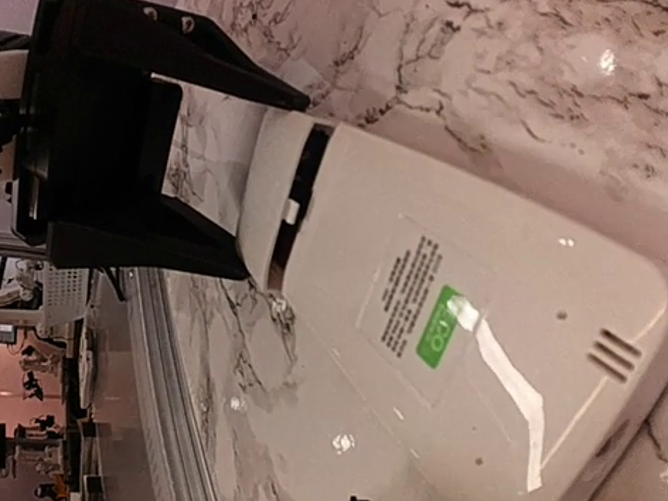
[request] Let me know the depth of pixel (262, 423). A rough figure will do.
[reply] 19 cm
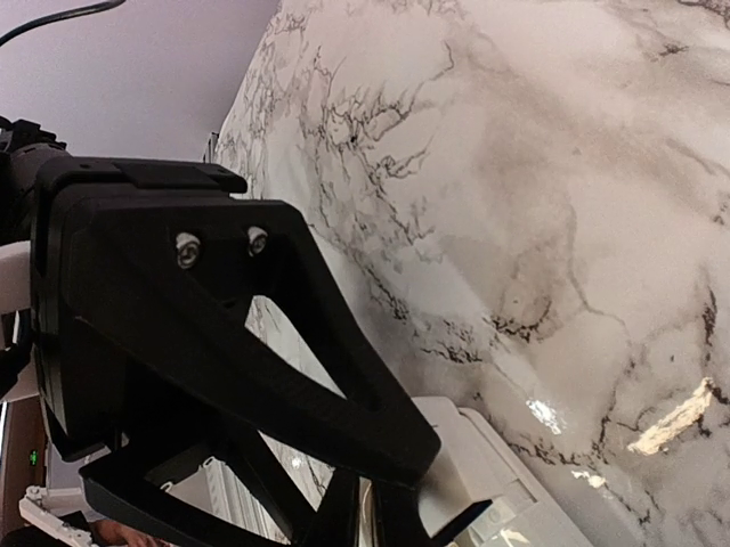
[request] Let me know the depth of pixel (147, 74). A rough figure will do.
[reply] 48 cm
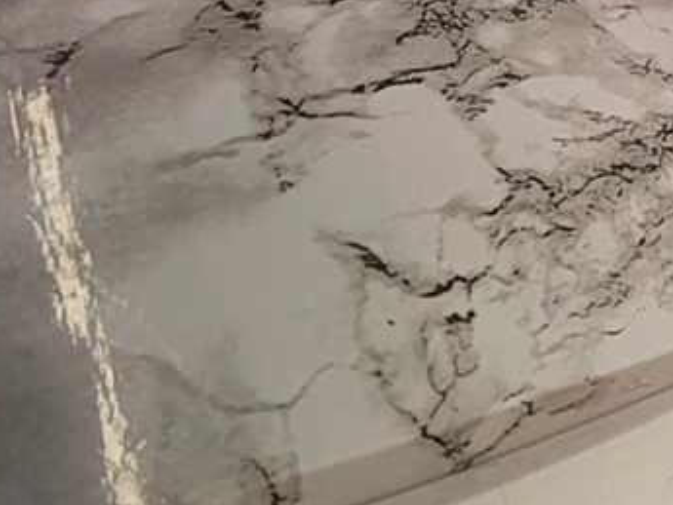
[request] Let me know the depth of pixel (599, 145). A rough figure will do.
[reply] 15 cm
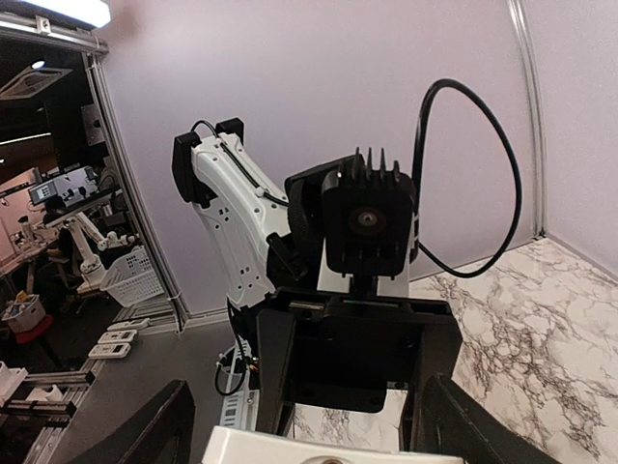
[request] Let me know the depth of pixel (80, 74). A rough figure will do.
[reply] 67 cm
